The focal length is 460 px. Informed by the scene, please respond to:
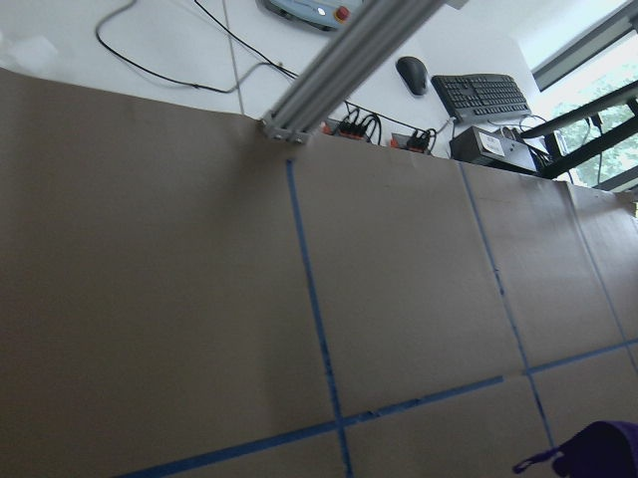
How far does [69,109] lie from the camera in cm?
47.7

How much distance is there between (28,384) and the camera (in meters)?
0.365

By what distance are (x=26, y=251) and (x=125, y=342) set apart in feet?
0.379

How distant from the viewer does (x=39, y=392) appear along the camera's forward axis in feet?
1.204

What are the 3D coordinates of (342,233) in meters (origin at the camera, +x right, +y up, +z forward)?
(0.031, 0.011, 0.632)

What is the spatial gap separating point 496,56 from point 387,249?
1113 millimetres

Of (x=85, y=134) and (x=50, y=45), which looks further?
(x=50, y=45)

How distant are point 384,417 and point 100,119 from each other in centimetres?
46.2

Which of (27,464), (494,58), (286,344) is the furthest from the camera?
(494,58)

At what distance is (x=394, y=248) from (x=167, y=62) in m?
0.443

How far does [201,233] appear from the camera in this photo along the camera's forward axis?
20.00 inches

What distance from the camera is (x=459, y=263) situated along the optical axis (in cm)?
75.6

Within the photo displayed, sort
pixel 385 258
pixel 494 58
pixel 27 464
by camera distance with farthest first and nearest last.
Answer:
pixel 494 58 > pixel 385 258 > pixel 27 464

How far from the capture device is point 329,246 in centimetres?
60.7

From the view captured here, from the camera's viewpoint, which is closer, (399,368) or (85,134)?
(85,134)

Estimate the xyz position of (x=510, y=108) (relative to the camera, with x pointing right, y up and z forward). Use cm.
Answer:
(54.8, 38.4, 132.8)

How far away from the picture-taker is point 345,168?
2.257ft

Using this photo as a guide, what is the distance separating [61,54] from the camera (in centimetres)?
60.8

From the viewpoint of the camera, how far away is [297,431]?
1.572 feet

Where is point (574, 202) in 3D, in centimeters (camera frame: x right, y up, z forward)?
(62.1, 9.5, 112.8)

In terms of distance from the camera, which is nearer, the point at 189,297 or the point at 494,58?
the point at 189,297

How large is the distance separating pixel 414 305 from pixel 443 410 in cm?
14.3

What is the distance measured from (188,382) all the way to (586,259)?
94.4cm
